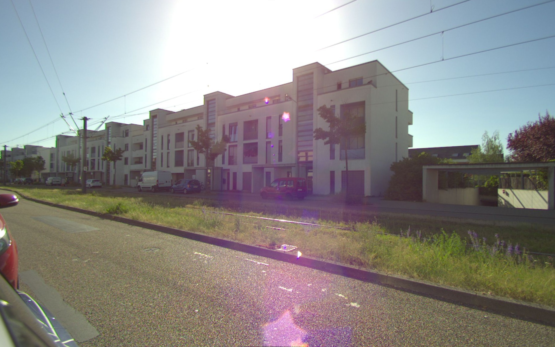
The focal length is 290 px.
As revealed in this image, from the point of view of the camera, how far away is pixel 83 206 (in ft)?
42.4

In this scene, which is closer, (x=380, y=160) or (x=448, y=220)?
(x=448, y=220)

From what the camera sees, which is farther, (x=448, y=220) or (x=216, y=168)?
(x=216, y=168)

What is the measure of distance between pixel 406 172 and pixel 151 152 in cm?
4254

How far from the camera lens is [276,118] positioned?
3254cm

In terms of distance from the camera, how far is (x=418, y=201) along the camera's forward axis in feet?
68.2

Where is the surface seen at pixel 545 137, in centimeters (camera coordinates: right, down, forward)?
(2037, -257, 2158)

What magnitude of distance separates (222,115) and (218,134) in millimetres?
2490

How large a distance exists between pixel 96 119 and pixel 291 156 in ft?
64.2

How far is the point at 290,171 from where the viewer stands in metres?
32.7

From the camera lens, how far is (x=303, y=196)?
71.9ft

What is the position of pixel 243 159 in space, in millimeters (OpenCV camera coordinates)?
(-3682, -1611, 35810)

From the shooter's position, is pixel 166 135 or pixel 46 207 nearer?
pixel 46 207

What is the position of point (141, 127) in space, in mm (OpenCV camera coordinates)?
(-27660, -9236, 60460)

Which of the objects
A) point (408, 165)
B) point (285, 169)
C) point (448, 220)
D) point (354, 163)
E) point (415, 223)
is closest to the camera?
point (415, 223)

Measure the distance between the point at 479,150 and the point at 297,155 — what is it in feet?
128

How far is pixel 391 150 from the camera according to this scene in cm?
2984

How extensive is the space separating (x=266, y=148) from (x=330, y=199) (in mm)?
12849

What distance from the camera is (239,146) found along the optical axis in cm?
3617

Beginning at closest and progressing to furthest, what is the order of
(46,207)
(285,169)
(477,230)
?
(477,230)
(46,207)
(285,169)

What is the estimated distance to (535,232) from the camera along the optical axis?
8.44 m

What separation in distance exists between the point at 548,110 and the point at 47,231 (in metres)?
31.2

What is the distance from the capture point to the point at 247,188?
35.1 meters
